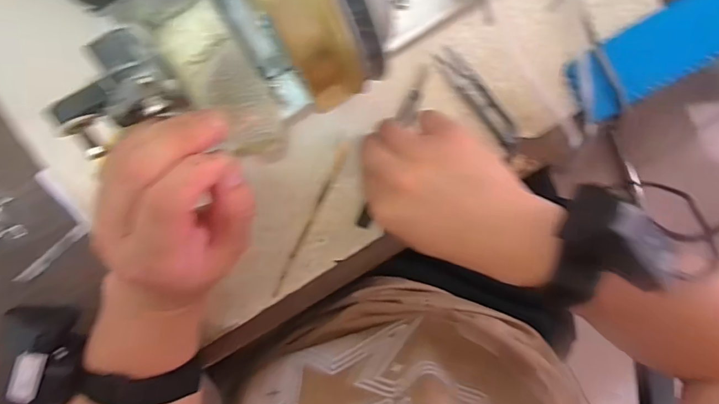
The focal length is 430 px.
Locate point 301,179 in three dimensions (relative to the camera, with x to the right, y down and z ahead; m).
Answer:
(-0.049, -0.019, 0.370)

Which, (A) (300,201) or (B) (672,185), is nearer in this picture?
(A) (300,201)

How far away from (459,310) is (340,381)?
0.492 feet

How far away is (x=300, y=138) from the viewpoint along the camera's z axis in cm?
36.0

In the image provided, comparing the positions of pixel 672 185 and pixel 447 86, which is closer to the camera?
pixel 447 86

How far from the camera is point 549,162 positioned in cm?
40.2

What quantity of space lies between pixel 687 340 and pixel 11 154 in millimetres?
519

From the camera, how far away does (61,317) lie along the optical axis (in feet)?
0.991

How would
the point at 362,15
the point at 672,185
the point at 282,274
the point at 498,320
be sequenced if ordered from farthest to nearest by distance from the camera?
the point at 672,185 > the point at 498,320 > the point at 282,274 > the point at 362,15

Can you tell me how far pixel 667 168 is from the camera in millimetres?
1224

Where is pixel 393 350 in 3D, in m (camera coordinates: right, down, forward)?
(0.030, 0.131, 0.384)

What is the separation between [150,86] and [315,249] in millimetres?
200

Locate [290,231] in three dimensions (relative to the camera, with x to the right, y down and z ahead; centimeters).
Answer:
(-6.0, 2.5, 37.8)

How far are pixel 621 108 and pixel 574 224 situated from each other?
8.29 inches

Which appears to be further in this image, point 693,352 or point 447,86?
point 447,86

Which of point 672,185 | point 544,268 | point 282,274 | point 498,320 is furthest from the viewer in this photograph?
point 672,185

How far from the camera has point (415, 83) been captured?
37.8 centimetres

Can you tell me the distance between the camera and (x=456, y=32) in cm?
37.4

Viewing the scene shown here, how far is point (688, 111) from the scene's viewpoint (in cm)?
114.8

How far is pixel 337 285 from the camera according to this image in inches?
15.35

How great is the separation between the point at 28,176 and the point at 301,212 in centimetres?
21.7

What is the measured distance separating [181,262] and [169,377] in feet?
0.454

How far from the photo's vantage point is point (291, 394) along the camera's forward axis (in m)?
0.371
